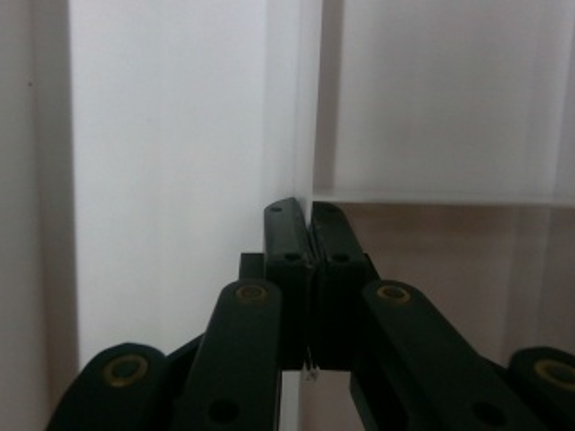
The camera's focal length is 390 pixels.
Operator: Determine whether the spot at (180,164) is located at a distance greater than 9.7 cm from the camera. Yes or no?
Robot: yes
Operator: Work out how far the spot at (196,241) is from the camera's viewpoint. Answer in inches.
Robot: 7
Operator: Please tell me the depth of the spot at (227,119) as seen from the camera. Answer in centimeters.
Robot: 19
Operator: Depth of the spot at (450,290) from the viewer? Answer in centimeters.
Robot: 20
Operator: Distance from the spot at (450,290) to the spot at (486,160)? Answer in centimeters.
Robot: 7
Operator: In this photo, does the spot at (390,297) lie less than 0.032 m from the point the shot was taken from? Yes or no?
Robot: no
